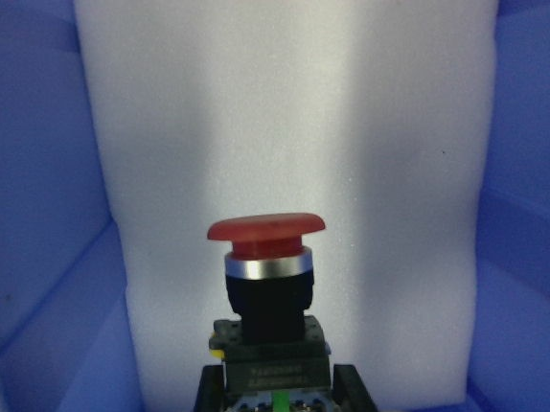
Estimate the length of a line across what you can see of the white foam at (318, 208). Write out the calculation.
Physical size: about 17.0 cm
Endpoints: (111, 208), (475, 208)
Apparent size = 475 - 111 = 364 px
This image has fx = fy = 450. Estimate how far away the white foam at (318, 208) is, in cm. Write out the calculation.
Distance from the camera = focal length * physical size / apparent size = 450 * 17.0 / 364 = 21.0 cm
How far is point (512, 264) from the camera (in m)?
0.194
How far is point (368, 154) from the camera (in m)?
0.201
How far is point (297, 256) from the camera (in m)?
0.146
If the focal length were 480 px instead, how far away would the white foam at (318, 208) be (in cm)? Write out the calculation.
Distance from the camera = focal length * physical size / apparent size = 480 * 17.0 / 364 = 22.4 cm
